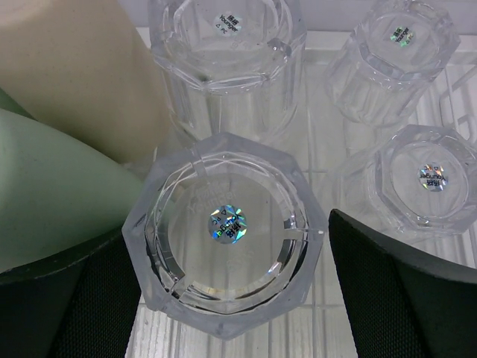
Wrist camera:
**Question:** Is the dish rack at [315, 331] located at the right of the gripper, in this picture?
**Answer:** Yes.

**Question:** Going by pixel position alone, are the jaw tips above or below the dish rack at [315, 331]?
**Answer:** Above.

